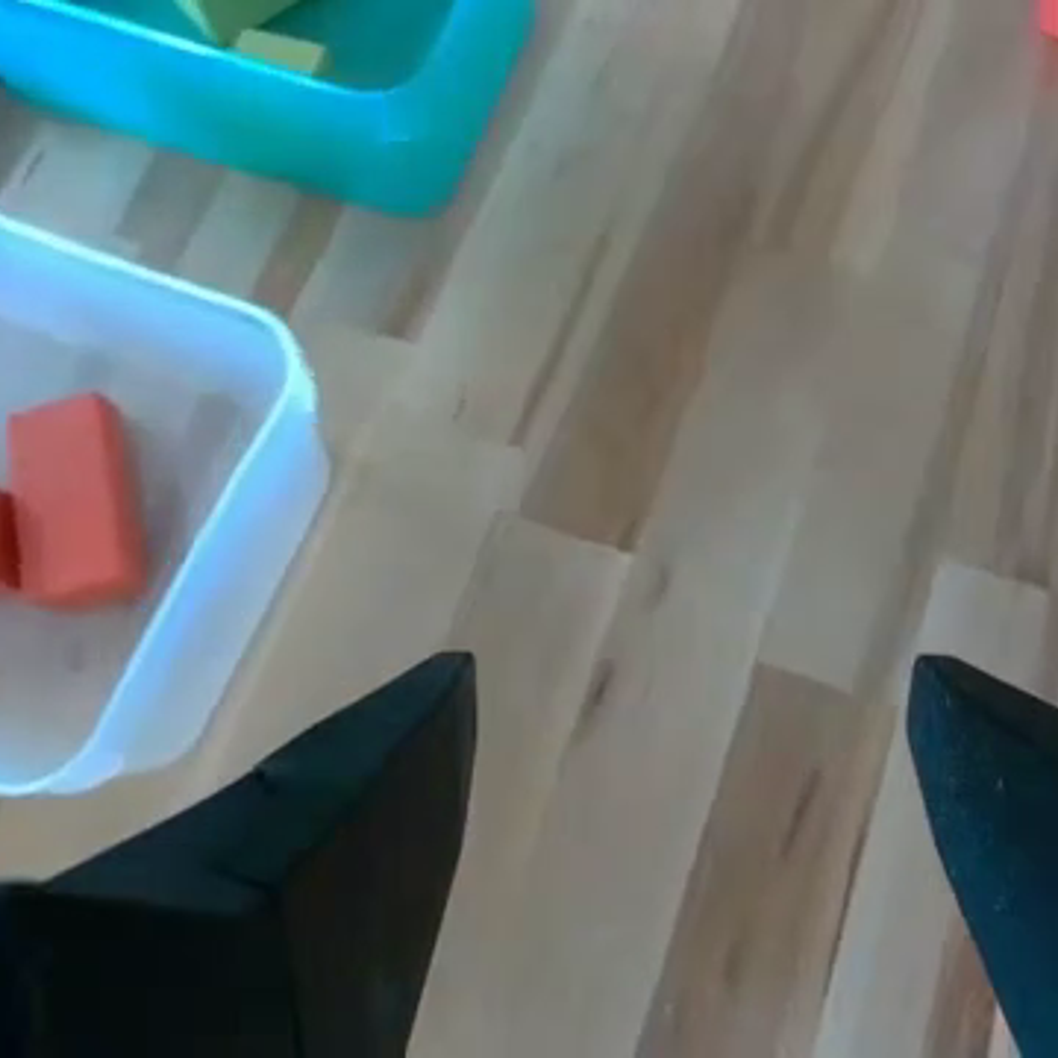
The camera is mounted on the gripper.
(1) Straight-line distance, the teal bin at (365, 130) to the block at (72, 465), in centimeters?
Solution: 13
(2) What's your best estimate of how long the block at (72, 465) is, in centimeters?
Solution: 6
